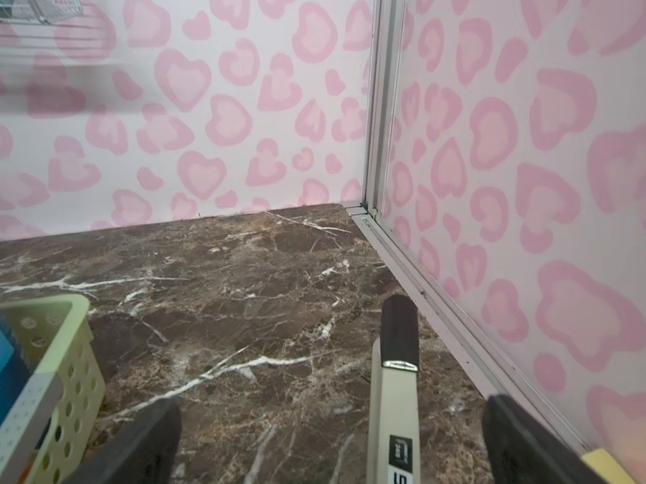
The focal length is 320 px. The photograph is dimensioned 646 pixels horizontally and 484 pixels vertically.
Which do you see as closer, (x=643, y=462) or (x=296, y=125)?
(x=643, y=462)

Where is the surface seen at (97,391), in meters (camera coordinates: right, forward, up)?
(-0.167, 0.239, -0.103)

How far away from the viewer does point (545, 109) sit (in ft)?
0.915

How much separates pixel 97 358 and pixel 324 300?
213mm

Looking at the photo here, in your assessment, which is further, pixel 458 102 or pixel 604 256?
pixel 458 102

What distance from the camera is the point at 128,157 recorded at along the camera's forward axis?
1.565ft

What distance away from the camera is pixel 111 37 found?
41.0 cm

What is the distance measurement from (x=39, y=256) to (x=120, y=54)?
0.269 metres

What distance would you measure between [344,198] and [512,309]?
345mm

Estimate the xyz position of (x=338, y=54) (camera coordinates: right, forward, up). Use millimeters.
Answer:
(25, 489, 275)

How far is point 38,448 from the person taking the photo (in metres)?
0.171

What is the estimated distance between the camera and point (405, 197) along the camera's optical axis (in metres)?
0.518

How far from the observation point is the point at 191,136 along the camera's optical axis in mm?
487

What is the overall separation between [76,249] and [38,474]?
1.094 ft

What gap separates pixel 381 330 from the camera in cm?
23.6

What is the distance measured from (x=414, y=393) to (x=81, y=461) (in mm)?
224

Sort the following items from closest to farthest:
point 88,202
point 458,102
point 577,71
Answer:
point 577,71, point 458,102, point 88,202

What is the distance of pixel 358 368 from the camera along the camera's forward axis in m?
0.276

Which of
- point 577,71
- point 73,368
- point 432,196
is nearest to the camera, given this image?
point 73,368

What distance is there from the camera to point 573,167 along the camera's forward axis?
262 mm

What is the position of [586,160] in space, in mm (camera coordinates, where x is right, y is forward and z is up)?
(215, 252, 62)

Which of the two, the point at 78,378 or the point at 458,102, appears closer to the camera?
the point at 78,378
